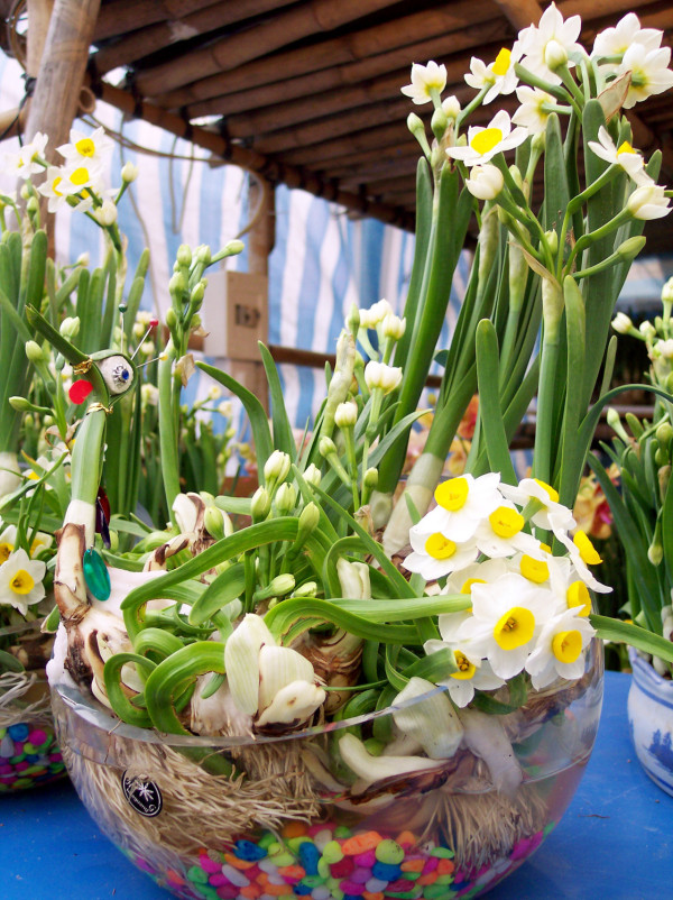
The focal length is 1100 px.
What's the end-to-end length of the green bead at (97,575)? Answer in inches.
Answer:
0.9 in.
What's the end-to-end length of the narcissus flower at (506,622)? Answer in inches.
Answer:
1.5 in.
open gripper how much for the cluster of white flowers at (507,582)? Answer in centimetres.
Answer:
8.8 cm.
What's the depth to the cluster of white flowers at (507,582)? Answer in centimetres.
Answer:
44.0 cm.
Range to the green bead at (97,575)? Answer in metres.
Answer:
0.488 m.
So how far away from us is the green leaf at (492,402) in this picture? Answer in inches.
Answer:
20.0 in.
